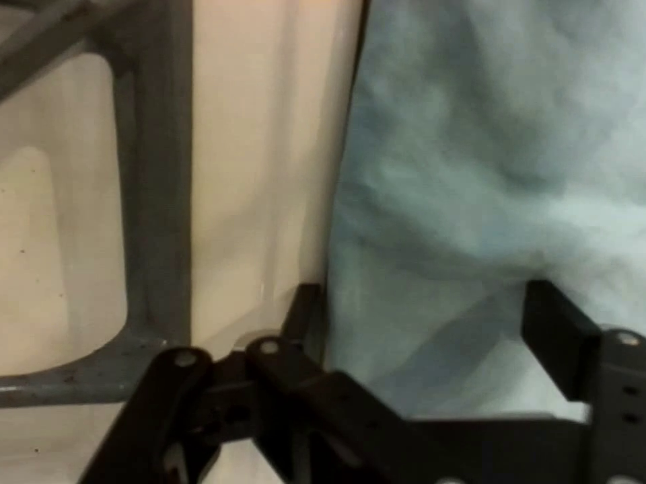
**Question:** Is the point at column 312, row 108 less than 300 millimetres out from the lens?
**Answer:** Yes

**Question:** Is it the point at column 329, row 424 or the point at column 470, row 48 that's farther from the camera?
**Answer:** The point at column 470, row 48

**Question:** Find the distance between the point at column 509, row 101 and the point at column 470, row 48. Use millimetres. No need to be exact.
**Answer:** 19 millimetres

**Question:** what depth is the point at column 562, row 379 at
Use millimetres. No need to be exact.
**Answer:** 135 millimetres

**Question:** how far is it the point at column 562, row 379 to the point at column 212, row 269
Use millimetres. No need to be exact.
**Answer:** 108 millimetres

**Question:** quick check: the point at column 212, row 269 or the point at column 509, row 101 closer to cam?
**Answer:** The point at column 509, row 101

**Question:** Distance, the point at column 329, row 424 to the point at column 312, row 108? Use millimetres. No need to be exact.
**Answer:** 87 millimetres

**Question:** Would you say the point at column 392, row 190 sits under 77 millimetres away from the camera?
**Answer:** No

